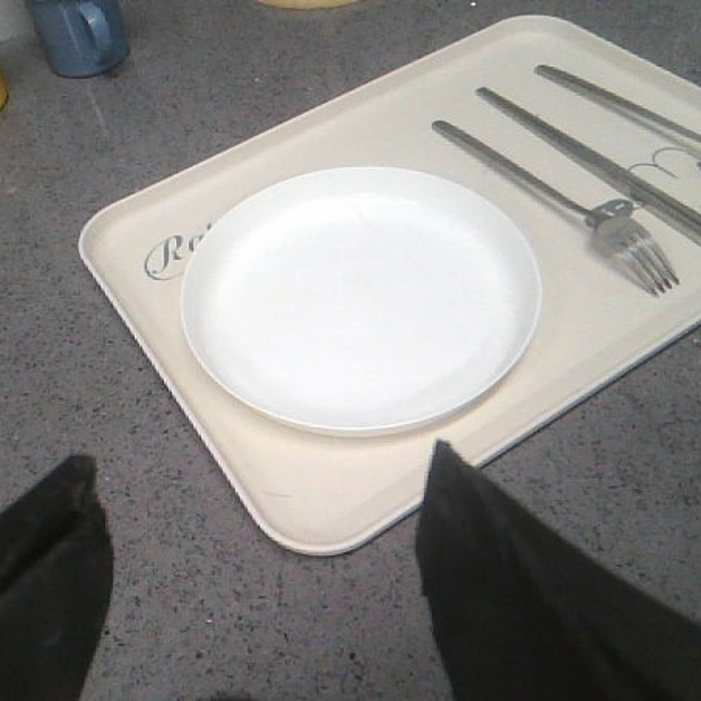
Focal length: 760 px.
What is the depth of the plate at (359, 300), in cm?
38.6
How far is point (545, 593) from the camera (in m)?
0.079
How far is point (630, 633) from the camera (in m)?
0.071
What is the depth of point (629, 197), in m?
0.438
